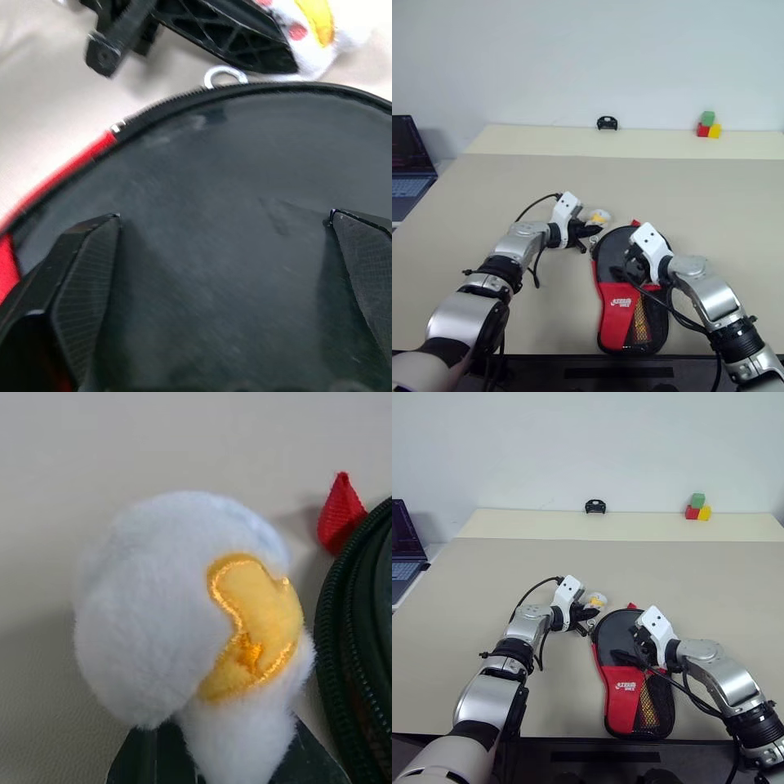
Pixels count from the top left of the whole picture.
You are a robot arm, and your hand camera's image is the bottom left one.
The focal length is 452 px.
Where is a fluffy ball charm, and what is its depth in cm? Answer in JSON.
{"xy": [187, 606], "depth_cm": 6.2}
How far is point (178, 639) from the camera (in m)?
0.06
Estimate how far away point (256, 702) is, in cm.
6.6
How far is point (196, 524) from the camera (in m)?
0.07
